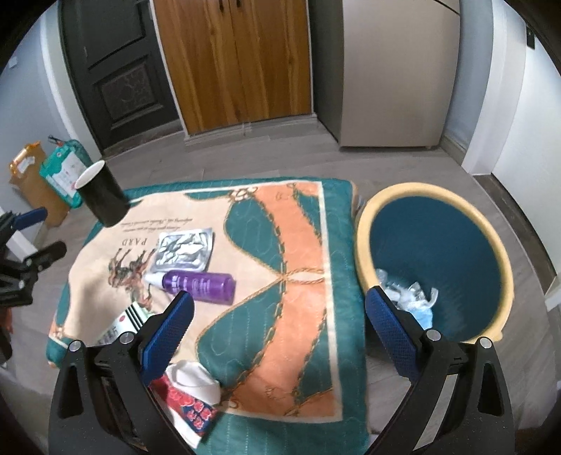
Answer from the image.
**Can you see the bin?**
Yes.

